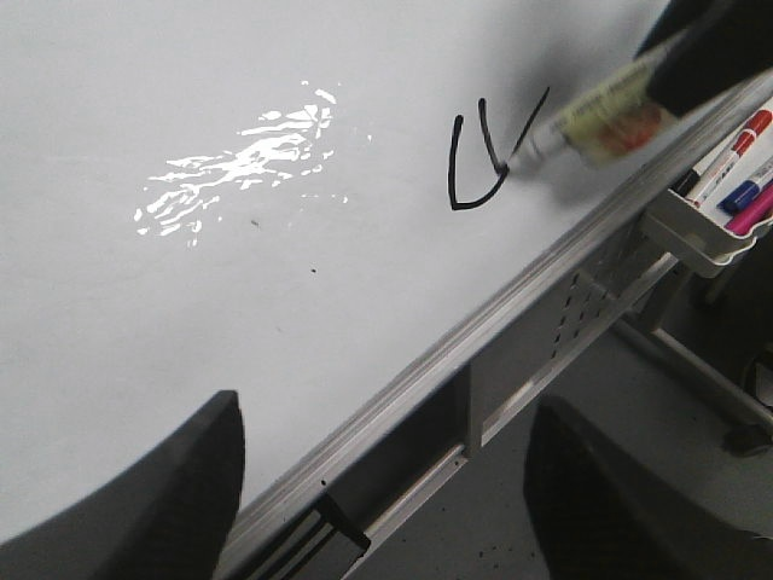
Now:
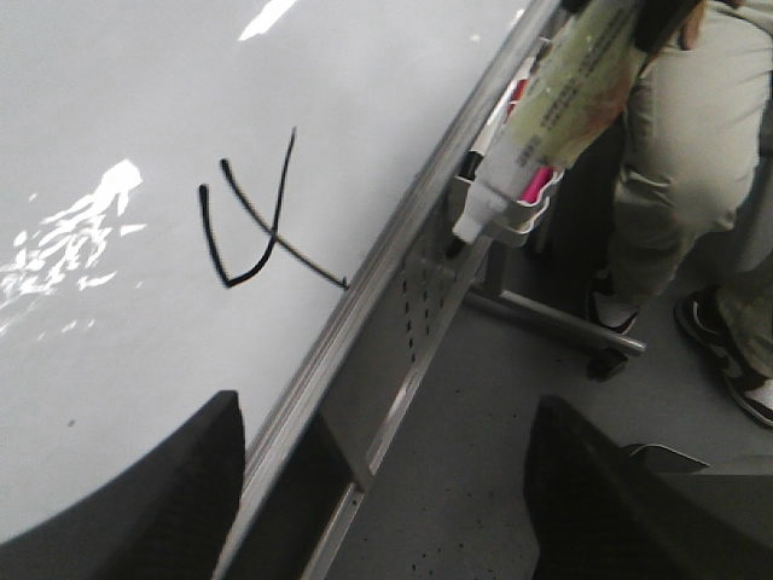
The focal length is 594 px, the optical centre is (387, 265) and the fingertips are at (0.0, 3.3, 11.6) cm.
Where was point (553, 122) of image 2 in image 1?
out of view
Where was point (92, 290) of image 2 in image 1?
[356, 174]
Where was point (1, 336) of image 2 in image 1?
[285, 182]
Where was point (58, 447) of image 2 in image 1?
[300, 284]
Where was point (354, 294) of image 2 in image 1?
[554, 254]
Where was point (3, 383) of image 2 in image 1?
[278, 220]
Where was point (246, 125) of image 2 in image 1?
[511, 74]
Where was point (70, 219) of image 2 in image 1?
[354, 112]
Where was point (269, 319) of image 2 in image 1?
[477, 248]
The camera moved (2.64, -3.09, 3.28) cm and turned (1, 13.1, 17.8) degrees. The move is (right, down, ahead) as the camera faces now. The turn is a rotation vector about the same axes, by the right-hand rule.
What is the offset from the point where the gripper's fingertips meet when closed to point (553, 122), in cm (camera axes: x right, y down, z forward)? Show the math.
Same point in image 1: out of view, so can't triangulate
Depth by eye ≈ 16.5 cm
Right of the camera = (x - centre x) * depth / focal length = (553 - 387) * 16.5 / 594 = 4.6 cm
Down from the camera = (y - centre y) * depth / focal length = (122 - 265) * 16.5 / 594 = -4.0 cm
From the fingertips = (right, down, depth) - fingertips = (4.6, -4.0, 16.5) - (0.0, 3.3, 11.6) = (4.6, -7.3, 4.9) cm
Is that point where the fingertips would close? no
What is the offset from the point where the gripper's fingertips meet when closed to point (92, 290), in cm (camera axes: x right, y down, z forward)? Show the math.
Same point in image 1: (356, 174)
Lens distortion: small
With the camera's turn undone = (356, 174) rotated by (-1, -13.1, -17.8) degrees = (192, 217)
Shift in x = 192 - 92 = 100 px
Pixels from centre = 192 - 387 = -195 px
Depth = (focal length * move right - pixels from centre * move ahead) / shift = (594 * 2.64 - (-195) * 3.28) / 100 = (1568.16 - (-639.6)) / 100 = 2207.76 / 100 = 22.1 cm
Right of the camera = (x - centre x) * depth / focal length = (92 - 387) * 22.1 / 594 = -11.0 cm
Down from the camera = (y - centre y) * depth / focal length = (290 - 265) * 22.1 / 594 = 0.9 cm
From the fingertips = (right, down, depth) - fingertips = (-11.0, 0.9, 22.1) - (0.0, 3.3, 11.6) = (-11.0, -2.4, 10.5) cm
Is that point where the fingertips would close? no
